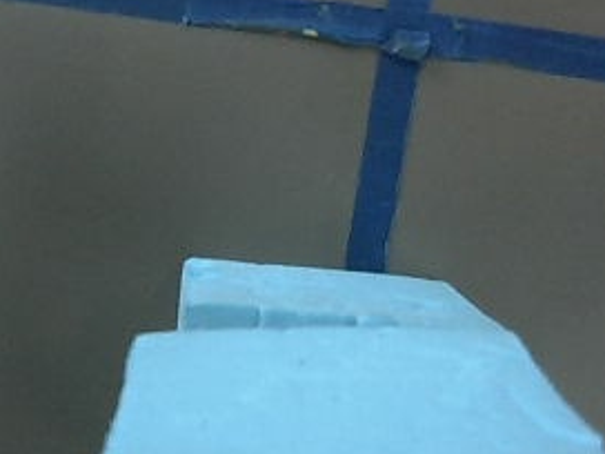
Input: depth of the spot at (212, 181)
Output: 23.7 cm.
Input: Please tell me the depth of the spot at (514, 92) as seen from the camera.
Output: 24.1 cm.
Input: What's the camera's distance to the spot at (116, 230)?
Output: 23.7 cm.
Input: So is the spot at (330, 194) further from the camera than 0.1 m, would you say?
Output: Yes.
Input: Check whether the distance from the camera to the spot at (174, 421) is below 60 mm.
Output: No.
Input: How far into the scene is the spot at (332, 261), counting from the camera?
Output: 24.2 cm.
